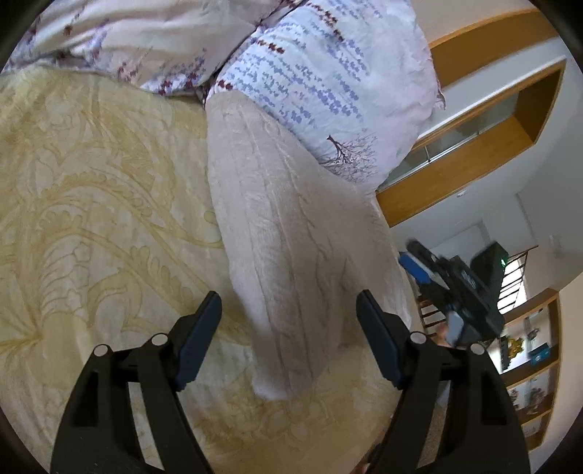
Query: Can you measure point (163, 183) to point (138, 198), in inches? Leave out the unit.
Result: 1.0
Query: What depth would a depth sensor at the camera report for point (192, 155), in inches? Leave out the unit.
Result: 6.6
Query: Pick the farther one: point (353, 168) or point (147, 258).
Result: point (353, 168)
